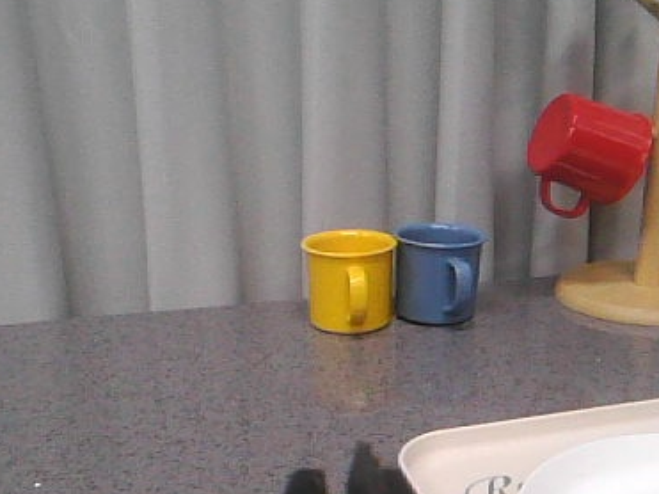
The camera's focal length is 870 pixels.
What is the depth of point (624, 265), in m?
0.820
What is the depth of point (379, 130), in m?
0.759
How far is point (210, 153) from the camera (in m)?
0.724
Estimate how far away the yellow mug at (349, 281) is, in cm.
69.0
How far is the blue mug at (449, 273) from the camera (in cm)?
72.9
